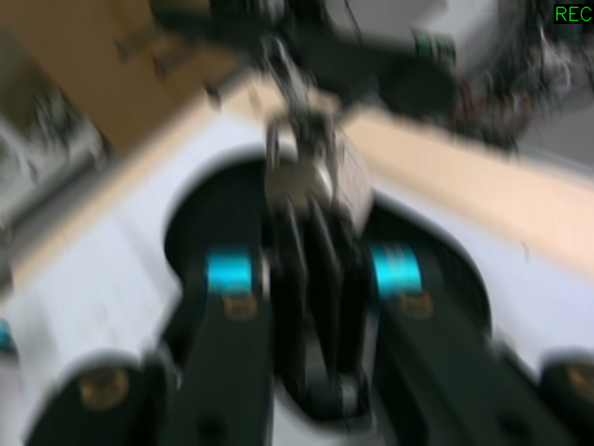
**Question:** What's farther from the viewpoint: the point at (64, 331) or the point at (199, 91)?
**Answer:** the point at (199, 91)

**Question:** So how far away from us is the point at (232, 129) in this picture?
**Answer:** approximately 19.2 inches

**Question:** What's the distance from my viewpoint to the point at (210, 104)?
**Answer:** approximately 22.8 inches

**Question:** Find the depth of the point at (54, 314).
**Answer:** approximately 15.8 inches

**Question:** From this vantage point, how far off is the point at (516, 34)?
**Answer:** approximately 50.5 inches

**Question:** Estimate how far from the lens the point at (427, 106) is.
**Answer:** approximately 5.5 inches

